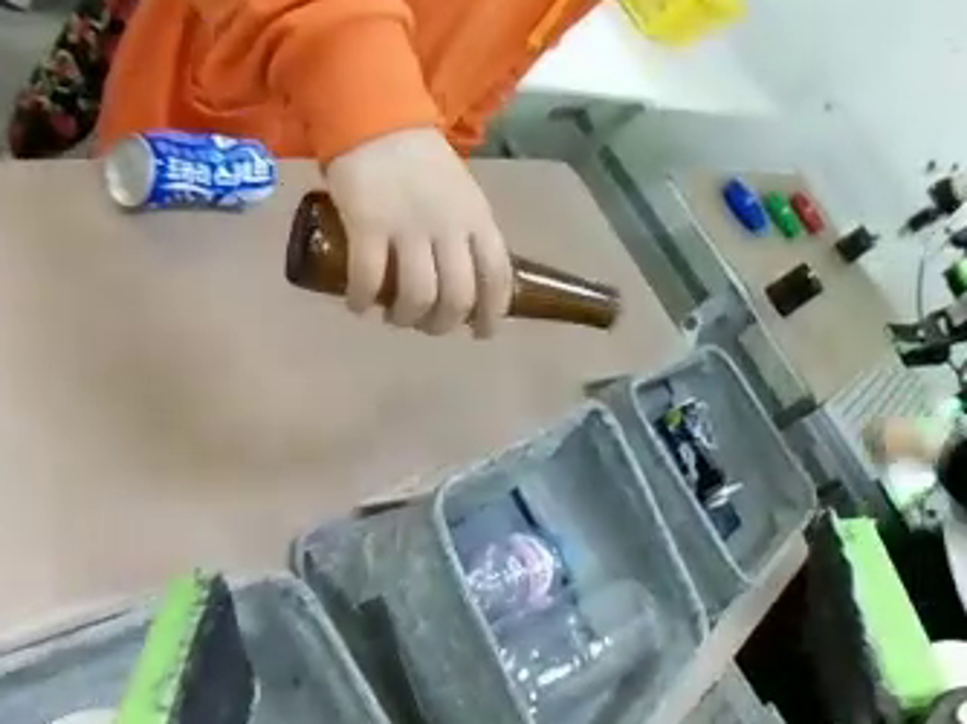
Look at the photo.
Question: Can you tell whether the blue can @ (163, 169) is broader than 10 cm?
Answer: No.

